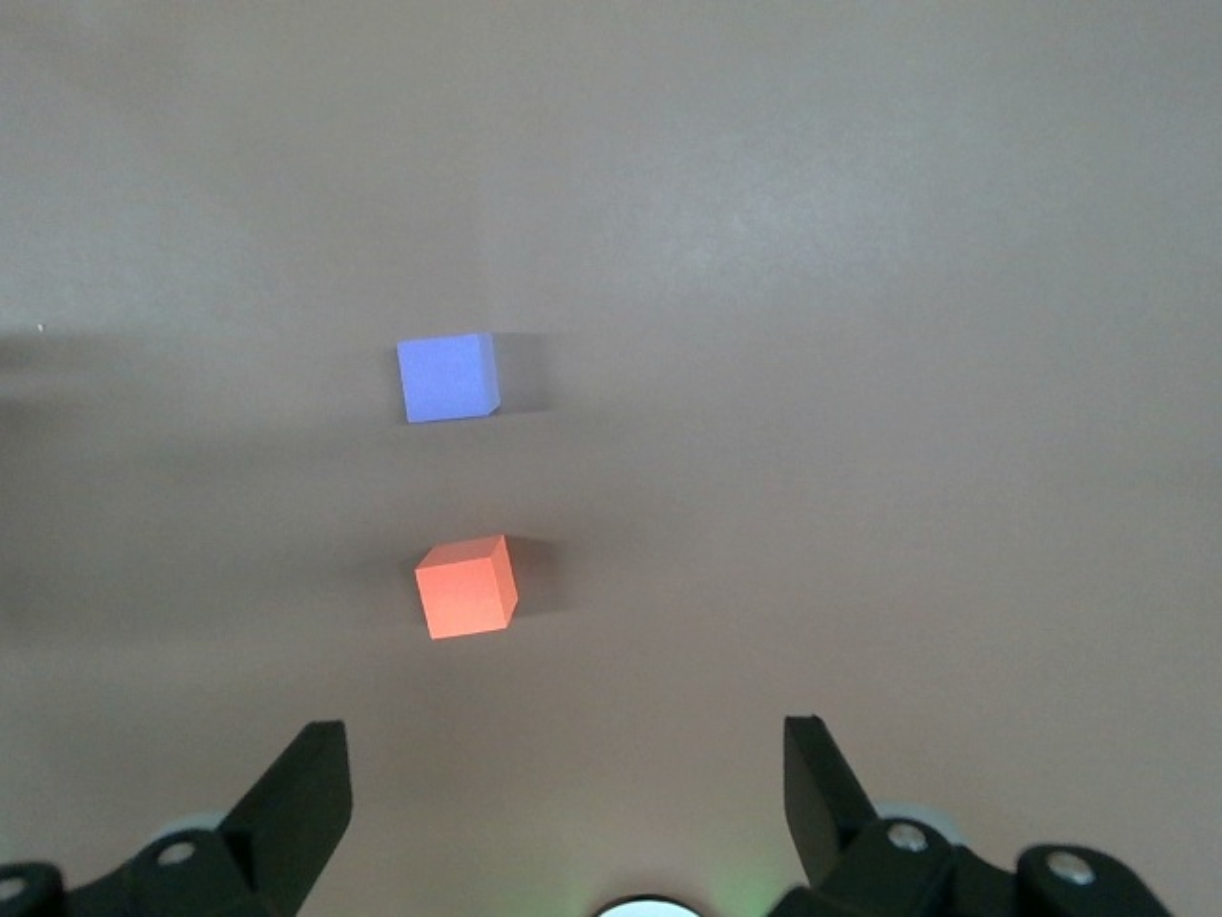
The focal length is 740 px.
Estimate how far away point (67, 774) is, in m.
0.69
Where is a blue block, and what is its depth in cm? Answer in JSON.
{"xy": [447, 373], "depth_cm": 53.4}
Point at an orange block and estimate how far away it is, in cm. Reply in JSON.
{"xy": [464, 577], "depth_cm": 57.3}
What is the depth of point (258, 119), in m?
0.56
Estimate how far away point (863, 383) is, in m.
0.59
